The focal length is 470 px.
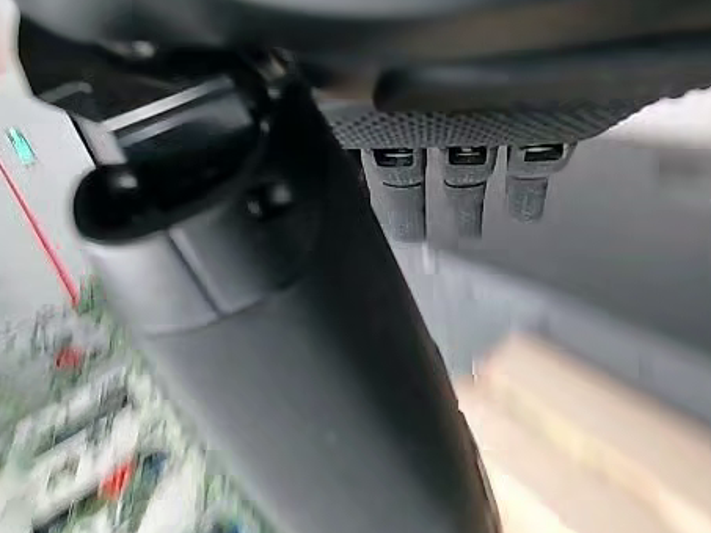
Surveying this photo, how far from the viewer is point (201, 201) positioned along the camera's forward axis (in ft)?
0.180

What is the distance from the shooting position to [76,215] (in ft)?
0.185

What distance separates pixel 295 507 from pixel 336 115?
65 millimetres

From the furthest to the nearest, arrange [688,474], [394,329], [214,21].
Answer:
[688,474]
[394,329]
[214,21]

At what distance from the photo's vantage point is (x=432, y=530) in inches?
3.41

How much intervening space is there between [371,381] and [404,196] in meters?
0.091

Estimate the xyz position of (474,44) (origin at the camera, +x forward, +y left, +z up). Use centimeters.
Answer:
(5.4, -1.3, 2.5)

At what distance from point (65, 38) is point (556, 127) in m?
0.071

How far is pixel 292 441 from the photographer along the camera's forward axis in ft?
0.226

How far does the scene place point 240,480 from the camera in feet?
0.254

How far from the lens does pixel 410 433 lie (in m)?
0.076

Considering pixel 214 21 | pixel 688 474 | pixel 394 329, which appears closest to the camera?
pixel 214 21

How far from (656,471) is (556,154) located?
335 millimetres

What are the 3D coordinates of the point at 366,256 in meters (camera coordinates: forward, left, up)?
(0.067, -0.001, 0.001)

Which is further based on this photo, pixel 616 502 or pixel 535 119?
pixel 616 502

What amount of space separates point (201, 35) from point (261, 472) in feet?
0.196

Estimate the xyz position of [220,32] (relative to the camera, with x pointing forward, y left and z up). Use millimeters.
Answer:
(52, 14, 24)

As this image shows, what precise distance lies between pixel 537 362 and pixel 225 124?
40.5cm

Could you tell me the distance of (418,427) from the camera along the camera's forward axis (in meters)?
0.077

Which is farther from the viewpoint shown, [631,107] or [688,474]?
[688,474]

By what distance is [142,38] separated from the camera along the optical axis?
5.3 cm

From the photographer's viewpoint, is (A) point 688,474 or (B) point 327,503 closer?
(B) point 327,503

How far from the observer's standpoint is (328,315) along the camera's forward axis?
0.204 ft
